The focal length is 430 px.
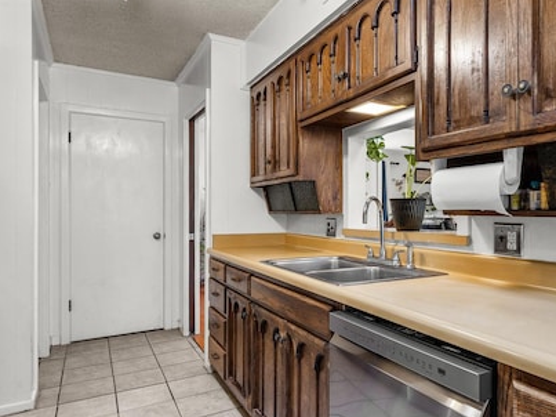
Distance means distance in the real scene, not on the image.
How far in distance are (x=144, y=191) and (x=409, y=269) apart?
3.05 m

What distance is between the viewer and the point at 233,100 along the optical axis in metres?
3.33

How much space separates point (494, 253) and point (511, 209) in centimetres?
24

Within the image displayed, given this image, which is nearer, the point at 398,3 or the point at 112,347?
the point at 398,3

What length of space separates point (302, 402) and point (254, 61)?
2.31 metres

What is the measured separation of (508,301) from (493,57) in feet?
2.37

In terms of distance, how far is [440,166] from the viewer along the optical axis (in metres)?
1.67

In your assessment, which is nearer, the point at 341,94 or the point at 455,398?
the point at 455,398

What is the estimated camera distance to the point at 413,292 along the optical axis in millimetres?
1367

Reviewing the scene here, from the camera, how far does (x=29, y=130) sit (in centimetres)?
279

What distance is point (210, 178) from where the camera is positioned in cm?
325

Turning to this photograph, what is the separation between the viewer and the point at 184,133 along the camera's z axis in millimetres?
4230

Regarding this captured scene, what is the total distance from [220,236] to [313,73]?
1434 mm

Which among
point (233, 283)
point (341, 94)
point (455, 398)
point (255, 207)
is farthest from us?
point (255, 207)

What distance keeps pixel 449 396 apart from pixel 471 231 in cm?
87

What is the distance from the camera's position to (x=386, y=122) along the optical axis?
223 centimetres

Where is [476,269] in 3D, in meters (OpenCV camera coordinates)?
(0.78, 0.24, 1.60)

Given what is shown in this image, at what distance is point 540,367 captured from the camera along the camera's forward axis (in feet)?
2.44

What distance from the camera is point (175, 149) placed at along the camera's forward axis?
432cm

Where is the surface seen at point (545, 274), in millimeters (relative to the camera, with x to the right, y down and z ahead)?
(893, 219, 1330)

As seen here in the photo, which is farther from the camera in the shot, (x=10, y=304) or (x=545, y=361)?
(x=10, y=304)

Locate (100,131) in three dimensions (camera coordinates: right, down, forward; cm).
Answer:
(-157, -68, 417)

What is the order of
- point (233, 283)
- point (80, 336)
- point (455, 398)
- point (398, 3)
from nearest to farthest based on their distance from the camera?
point (455, 398)
point (398, 3)
point (233, 283)
point (80, 336)
